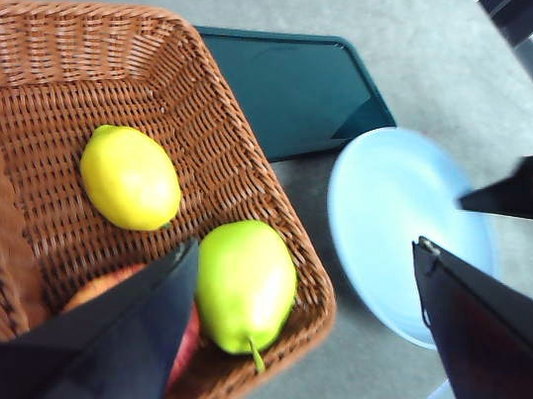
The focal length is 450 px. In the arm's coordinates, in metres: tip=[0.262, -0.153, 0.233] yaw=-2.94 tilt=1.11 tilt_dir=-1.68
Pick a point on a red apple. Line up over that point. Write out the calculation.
Red apple: at (188, 349)
Where the gripper would land: (129, 392)
Error right in the image ~ 0.018 m
Error up in the image ~ 0.016 m
Image right, in the arm's axes = (cos(yaw), sin(yaw)) = (cos(-2.94), sin(-2.94)) = (-0.980, -0.200)
Image up, in the arm's axes = (-sin(yaw), cos(yaw)) = (0.200, -0.980)
Move = error right * image right + error up * image up = 0.018 * (-0.980, -0.200) + 0.016 * (0.200, -0.980) = (-0.014, -0.019) m
Target = tip + move = (0.262, -0.153) + (-0.014, -0.019) = (0.248, -0.172) m
Distance to move = sqrt((-0.014)**2 + (-0.019)**2) = 0.024 m
Lined up to begin with (within 0.02 m)? 0.024 >= 0.02, so no
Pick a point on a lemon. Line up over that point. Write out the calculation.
Lemon: at (127, 170)
Where the gripper would land: (129, 392)
Error right in the image ~ -0.043 m
Error up in the image ~ 0.115 m
Image right, in the arm's axes = (cos(yaw), sin(yaw)) = (cos(-2.94), sin(-2.94)) = (-0.980, -0.200)
Image up, in the arm's axes = (-sin(yaw), cos(yaw)) = (0.200, -0.980)
Move = error right * image right + error up * image up = -0.043 * (-0.980, -0.200) + 0.115 * (0.200, -0.980) = (0.065, -0.104) m
Target = tip + move = (0.262, -0.153) + (0.065, -0.104) = (0.327, -0.257) m
Distance to move = sqrt(0.065**2 + (-0.104)**2) = 0.123 m
Lined up to begin with (within 0.02 m)? 0.123 >= 0.02, so no
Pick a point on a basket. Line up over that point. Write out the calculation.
Basket: at (72, 67)
Where the gripper would land: (129, 392)
Error right in the image ~ -0.100 m
Error up in the image ~ 0.219 m
Image right, in the arm's axes = (cos(yaw), sin(yaw)) = (cos(-2.94), sin(-2.94)) = (-0.980, -0.200)
Image up, in the arm's axes = (-sin(yaw), cos(yaw)) = (0.200, -0.980)
Move = error right * image right + error up * image up = -0.100 * (-0.980, -0.200) + 0.219 * (0.200, -0.980) = (0.142, -0.195) m
Target = tip + move = (0.262, -0.153) + (0.142, -0.195) = (0.404, -0.348) m
Distance to move = sqrt(0.142**2 + (-0.195)**2) = 0.241 m
Lined up to begin with (within 0.02 m)? 0.241 >= 0.02, so no
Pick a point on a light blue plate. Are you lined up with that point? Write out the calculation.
Light blue plate: at (395, 185)
Where the gripper would land: (129, 392)
Error right in the image ~ 0.227 m
Error up in the image ~ 0.221 m
Image right, in the arm's axes = (cos(yaw), sin(yaw)) = (cos(-2.94), sin(-2.94)) = (-0.980, -0.200)
Image up, in the arm's axes = (-sin(yaw), cos(yaw)) = (0.200, -0.980)
Move = error right * image right + error up * image up = 0.227 * (-0.980, -0.200) + 0.221 * (0.200, -0.980) = (-0.178, -0.262) m
Target = tip + move = (0.262, -0.153) + (-0.178, -0.262) = (0.084, -0.415) m
Distance to move = sqrt((-0.178)**2 + (-0.262)**2) = 0.317 m
Lined up (within 0.02 m)? 0.317 >= 0.02, so no
